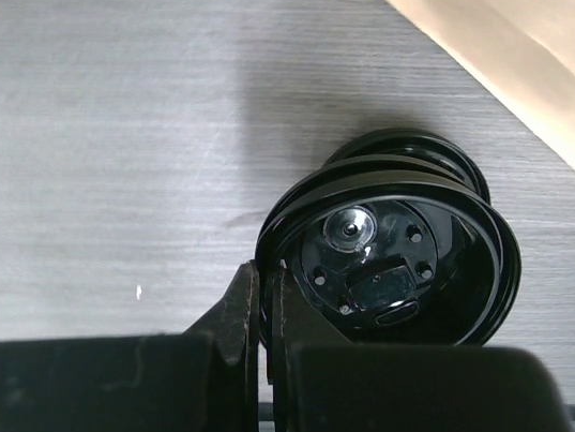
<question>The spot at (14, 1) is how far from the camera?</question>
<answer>It's roughly 7.2 inches from the lens.</answer>
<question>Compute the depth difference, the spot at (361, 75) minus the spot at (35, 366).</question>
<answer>6.8 inches more distance.</answer>
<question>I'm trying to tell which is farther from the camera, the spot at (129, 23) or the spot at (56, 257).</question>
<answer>The spot at (56, 257), I'd say.</answer>
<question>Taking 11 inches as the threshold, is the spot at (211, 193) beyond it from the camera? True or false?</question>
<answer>false</answer>
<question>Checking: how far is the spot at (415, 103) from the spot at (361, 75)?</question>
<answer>1.3 inches or so.</answer>
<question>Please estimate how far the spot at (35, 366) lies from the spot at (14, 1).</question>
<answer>8.3 inches or so.</answer>
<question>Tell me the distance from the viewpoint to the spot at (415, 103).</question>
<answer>Depth: 8.4 inches.</answer>
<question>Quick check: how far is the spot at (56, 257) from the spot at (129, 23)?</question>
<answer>5.5 inches</answer>
